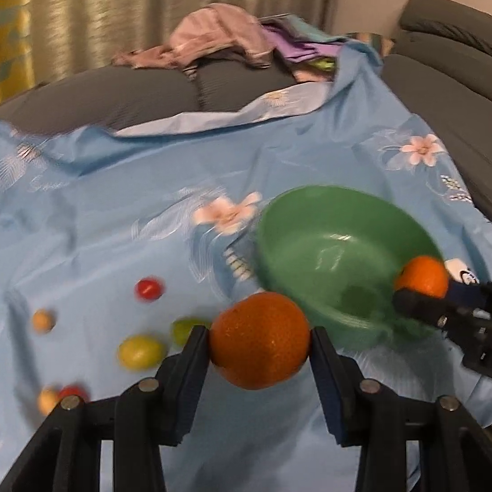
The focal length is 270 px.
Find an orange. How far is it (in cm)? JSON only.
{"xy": [260, 338], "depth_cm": 10.1}
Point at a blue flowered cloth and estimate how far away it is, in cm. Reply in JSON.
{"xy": [59, 222], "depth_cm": 31.7}
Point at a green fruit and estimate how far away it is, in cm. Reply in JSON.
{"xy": [141, 352], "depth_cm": 21.6}
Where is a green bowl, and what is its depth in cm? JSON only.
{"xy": [332, 247], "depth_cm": 35.2}
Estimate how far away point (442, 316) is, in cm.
12.8
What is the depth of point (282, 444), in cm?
18.4
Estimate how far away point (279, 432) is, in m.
0.188
